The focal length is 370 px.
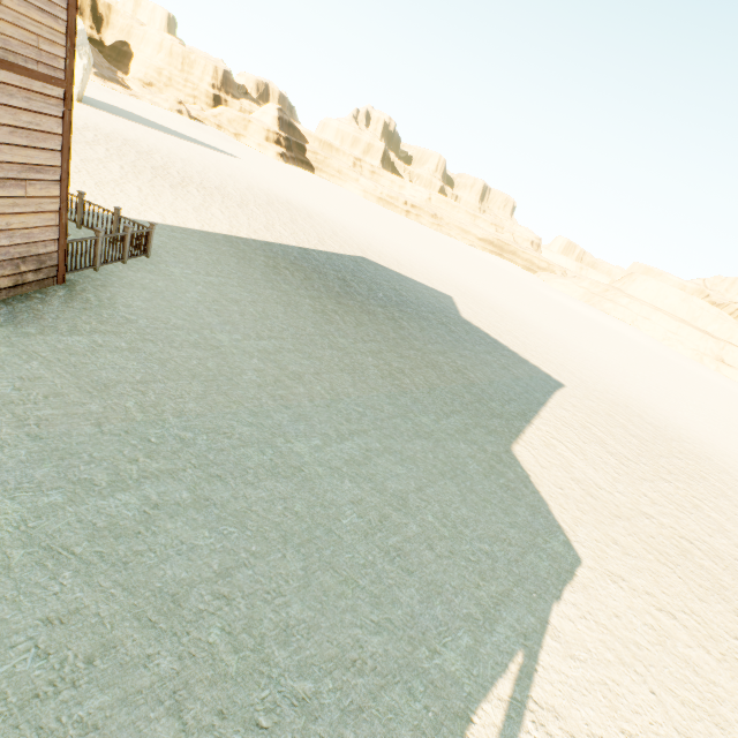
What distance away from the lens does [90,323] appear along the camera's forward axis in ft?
23.3

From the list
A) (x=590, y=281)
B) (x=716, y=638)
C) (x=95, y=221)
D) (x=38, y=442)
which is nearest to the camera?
(x=38, y=442)

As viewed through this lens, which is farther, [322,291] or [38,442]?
[322,291]

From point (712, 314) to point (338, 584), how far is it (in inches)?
3556

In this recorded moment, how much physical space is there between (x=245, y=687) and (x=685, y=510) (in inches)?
507

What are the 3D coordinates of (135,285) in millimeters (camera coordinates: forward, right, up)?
(9031, -5715, 2046)

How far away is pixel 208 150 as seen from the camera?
135 ft

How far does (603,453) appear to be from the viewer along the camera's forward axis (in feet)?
39.4

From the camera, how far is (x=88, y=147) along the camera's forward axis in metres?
19.4

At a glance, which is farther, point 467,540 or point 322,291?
point 322,291

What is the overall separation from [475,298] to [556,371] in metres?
11.4

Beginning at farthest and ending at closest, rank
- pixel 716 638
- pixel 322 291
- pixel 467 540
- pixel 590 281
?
pixel 590 281
pixel 322 291
pixel 716 638
pixel 467 540

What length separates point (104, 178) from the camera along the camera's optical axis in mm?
15734

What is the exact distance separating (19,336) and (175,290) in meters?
3.98

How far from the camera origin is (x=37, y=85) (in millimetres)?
5789

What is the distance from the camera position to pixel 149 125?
39.0 m

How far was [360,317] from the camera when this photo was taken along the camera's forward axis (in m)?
13.8

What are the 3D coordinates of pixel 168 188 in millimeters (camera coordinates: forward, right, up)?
(18797, -10191, 9193)

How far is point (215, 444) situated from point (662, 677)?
757 cm

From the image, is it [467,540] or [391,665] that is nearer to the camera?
[391,665]

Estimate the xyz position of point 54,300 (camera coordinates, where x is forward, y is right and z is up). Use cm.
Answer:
(725, -618, 135)

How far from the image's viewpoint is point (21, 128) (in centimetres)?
581

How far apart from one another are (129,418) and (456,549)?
18.0ft
